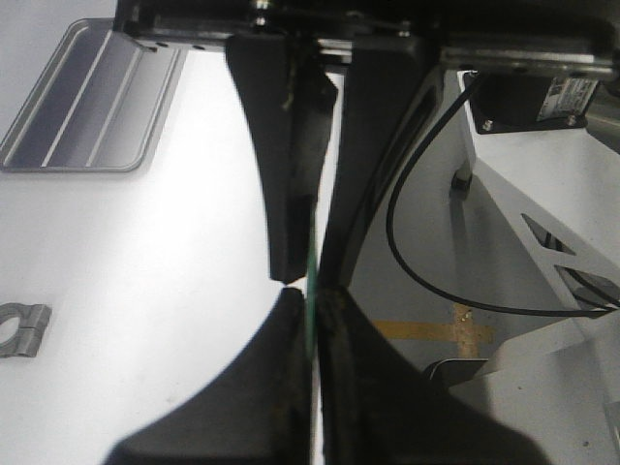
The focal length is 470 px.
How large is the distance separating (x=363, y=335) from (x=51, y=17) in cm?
66.4

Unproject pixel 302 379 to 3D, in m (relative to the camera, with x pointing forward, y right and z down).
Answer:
(0.087, -0.001, 0.031)

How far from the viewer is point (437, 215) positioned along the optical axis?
1.256 metres

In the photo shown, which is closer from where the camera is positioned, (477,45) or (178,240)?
(477,45)

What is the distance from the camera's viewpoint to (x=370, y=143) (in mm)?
127

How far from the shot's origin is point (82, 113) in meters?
0.488

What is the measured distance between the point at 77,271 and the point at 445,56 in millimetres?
352

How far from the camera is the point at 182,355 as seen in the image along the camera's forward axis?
0.336 metres

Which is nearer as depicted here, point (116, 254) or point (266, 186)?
point (266, 186)

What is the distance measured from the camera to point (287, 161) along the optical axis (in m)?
0.134

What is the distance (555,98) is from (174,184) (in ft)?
1.086

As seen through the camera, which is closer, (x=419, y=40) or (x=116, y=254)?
(x=419, y=40)

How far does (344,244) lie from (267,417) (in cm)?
7.3

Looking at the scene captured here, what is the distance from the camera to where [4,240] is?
1.338 ft

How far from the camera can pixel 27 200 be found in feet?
1.415

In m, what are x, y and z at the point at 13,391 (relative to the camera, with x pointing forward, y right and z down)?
(0.332, -0.206, 0.125)

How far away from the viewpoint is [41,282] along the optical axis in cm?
38.1

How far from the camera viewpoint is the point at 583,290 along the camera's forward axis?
0.468 meters

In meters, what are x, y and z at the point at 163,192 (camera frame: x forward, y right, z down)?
(0.423, -0.131, -0.017)

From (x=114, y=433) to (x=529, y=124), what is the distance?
15.59 inches

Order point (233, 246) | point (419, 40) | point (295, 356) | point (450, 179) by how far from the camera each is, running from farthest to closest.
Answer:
point (450, 179)
point (233, 246)
point (419, 40)
point (295, 356)

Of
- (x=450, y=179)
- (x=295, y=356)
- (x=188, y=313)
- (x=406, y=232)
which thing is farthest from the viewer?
(x=450, y=179)

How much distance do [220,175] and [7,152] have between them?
0.214 m
